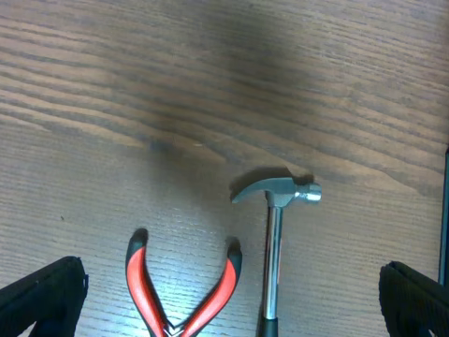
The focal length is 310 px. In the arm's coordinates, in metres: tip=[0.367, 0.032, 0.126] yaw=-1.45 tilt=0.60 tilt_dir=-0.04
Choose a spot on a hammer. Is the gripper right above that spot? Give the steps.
Hammer: at (282, 190)
Spot straight below the gripper: (212, 238)
Offset right in the picture: about 0.052 m
Offset up in the picture: about 0.035 m
Picture right, in the arm's axes = (cos(yaw), sin(yaw)) = (cos(-1.45), sin(-1.45)) = (0.121, -0.993)
Picture up, in the arm's axes = (-sin(yaw), cos(yaw)) = (0.993, 0.121)
Move = offset right * picture right + offset up * picture up = 0.052 * (0.121, -0.993) + 0.035 * (0.993, 0.121) = (0.041, -0.047) m
New position = tip + move = (0.367, 0.032) + (0.041, -0.047) = (0.408, -0.015) m
Length of the move = sqrt(0.041^2 + (-0.047)^2) = 0.062 m
Lined up (within 0.02 m)? 0.062 >= 0.02, so no
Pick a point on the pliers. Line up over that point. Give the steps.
Pliers: at (141, 289)
Spot straight below the gripper: (212, 238)
Offset right in the picture: about -0.049 m
Offset up in the picture: about -0.034 m
Picture right, in the arm's axes = (cos(yaw), sin(yaw)) = (cos(-1.45), sin(-1.45)) = (0.121, -0.993)
Picture up, in the arm's axes = (-sin(yaw), cos(yaw)) = (0.993, 0.121)
Move = offset right * picture right + offset up * picture up = -0.049 * (0.121, -0.993) + (-0.034) * (0.993, 0.121) = (-0.040, 0.045) m
New position = tip + move = (0.367, 0.032) + (-0.040, 0.045) = (0.327, 0.077) m
Length of the move = sqrt((-0.040)^2 + 0.045^2) = 0.060 m
Lined up before the move (within 0.02 m)? 0.060 >= 0.02, so no
